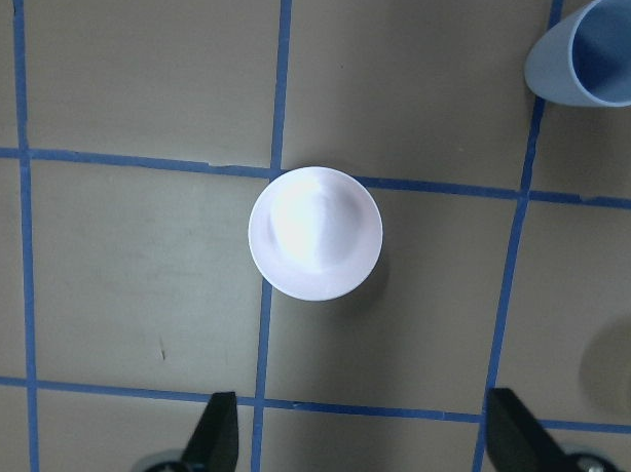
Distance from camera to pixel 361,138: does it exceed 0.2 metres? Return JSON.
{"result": true}
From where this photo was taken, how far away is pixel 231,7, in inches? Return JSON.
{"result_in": 17.0}
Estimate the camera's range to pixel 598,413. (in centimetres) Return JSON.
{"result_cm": 50.2}
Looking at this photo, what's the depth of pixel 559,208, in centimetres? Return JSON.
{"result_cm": 46.2}
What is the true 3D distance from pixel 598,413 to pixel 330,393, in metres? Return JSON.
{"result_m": 0.287}
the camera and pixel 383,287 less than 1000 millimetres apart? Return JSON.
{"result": true}
